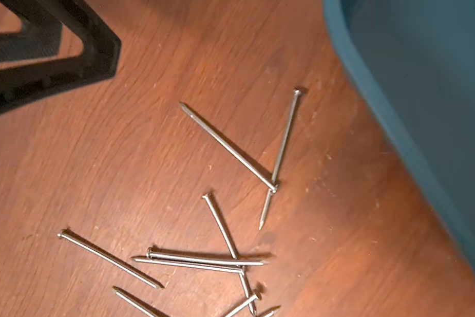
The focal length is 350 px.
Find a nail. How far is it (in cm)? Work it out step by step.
Position in the image: (65, 234)
Edges: (60, 231), (163, 286)
Span in pixels = sqrt((163 - 60)**2 + (286 - 231)**2) = 117 px
Actual span ~ 7.3 cm
Distance = focal length * actual span / span in pixels = 350 * 7.3 / 117 = 21.8 cm
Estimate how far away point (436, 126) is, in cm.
17.4
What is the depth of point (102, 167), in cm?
21.2
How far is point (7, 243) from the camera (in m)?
0.230
